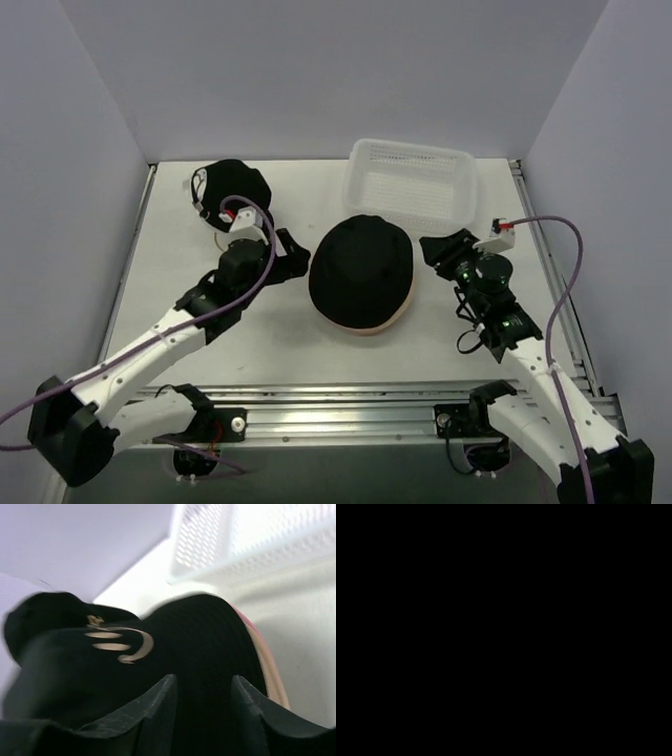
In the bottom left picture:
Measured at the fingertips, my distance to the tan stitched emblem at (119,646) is 76 millimetres.
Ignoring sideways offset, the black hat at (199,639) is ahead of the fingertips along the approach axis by 64 millimetres.
